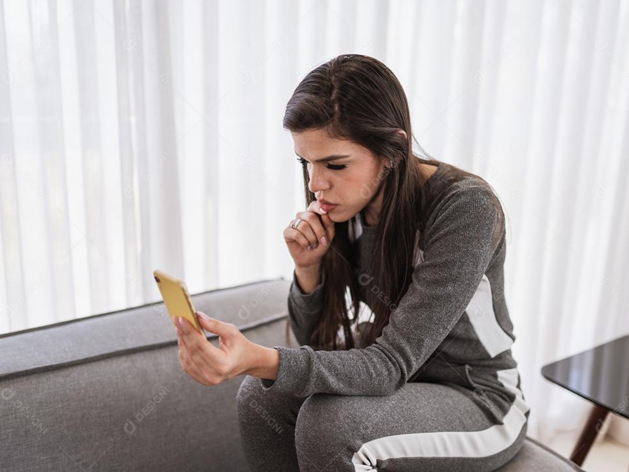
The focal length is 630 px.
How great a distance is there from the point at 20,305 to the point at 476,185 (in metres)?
1.01

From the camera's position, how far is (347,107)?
103 centimetres

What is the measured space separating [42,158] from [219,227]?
0.47 m

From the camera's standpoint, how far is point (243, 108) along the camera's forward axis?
62.8 inches

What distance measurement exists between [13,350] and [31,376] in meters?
0.08

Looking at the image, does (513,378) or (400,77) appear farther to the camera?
(400,77)

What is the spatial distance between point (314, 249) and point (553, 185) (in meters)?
1.18

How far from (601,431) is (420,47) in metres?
1.58

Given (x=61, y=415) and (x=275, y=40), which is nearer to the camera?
(x=61, y=415)

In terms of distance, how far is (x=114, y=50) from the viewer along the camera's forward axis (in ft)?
4.57

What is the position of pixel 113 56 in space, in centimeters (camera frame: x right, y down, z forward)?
(-45, -40, 140)

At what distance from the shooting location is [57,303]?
4.74 ft

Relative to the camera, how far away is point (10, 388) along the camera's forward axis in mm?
1080

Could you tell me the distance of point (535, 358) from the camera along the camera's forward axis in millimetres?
2189

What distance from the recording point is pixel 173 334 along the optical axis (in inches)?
51.7

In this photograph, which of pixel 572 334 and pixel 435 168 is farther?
pixel 572 334

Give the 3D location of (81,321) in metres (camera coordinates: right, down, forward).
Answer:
(-0.48, 0.18, 1.30)

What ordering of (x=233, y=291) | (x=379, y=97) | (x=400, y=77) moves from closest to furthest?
(x=379, y=97), (x=233, y=291), (x=400, y=77)

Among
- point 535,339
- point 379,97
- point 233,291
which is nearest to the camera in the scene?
point 379,97

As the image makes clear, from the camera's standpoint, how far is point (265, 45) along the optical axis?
5.21 feet

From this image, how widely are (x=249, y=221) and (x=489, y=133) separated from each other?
0.81 m

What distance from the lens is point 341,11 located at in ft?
5.42

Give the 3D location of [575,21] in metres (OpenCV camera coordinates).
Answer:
(0.82, -0.68, 1.96)
